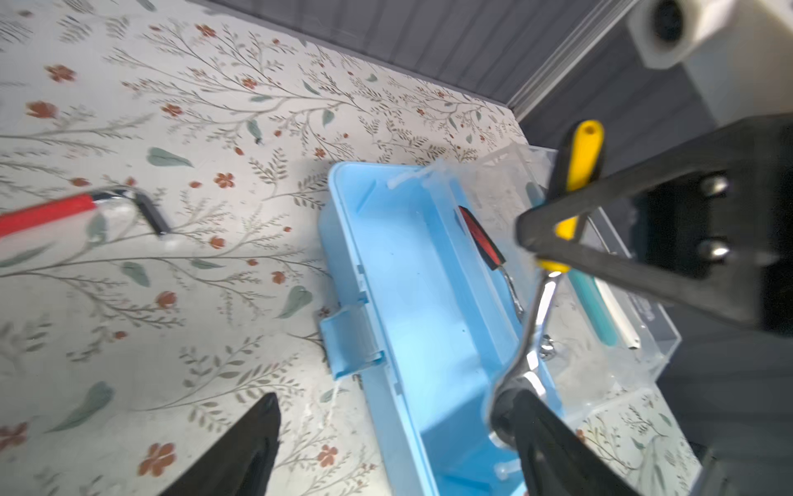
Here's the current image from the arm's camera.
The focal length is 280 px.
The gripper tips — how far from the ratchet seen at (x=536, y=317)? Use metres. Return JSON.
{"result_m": 0.083}
